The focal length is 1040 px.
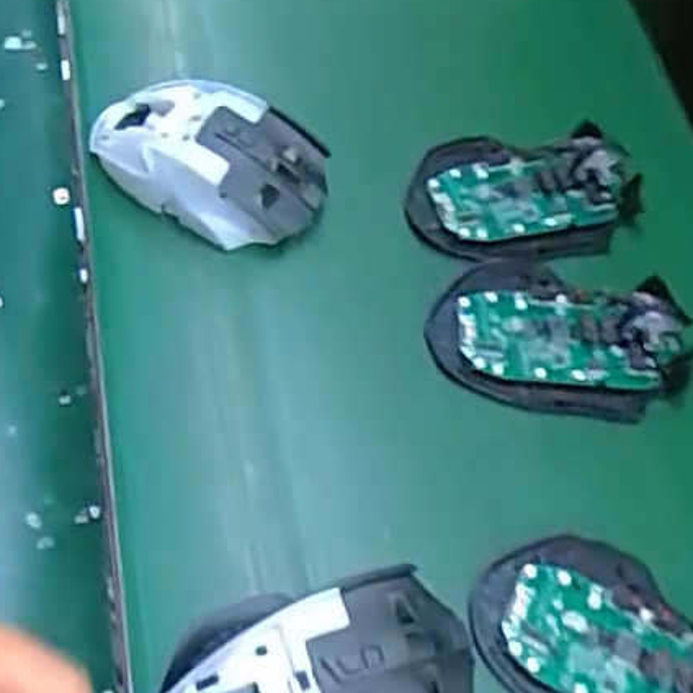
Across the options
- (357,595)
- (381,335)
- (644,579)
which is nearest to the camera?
(357,595)

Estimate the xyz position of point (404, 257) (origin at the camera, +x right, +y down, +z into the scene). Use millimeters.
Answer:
(27, -41, 482)

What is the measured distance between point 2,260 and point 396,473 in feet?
0.648

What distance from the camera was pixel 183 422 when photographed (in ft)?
1.453

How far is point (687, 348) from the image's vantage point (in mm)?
483

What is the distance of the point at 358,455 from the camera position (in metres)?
0.439

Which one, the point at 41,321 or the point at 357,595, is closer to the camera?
the point at 357,595

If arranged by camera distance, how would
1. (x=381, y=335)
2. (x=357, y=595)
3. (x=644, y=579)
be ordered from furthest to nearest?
1. (x=381, y=335)
2. (x=644, y=579)
3. (x=357, y=595)

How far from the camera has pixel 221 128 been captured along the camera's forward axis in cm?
45.6

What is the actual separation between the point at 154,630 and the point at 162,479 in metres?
0.064

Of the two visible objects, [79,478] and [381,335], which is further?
[381,335]

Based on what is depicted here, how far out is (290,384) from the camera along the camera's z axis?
0.451 m

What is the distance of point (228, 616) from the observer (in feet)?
1.277

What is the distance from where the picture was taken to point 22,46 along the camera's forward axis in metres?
0.507

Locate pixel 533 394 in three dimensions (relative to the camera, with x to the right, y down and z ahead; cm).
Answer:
(8.1, 2.0, 46.0)

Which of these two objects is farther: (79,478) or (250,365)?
(250,365)

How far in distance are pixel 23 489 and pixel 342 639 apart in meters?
0.138

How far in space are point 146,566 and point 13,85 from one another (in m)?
0.243

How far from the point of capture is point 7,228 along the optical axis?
46.3cm

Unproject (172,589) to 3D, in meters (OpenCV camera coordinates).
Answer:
(-0.067, 0.093, 0.402)

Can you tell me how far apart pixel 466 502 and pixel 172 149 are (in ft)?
0.656

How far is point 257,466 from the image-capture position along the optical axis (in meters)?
0.431

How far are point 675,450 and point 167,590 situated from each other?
22.4cm
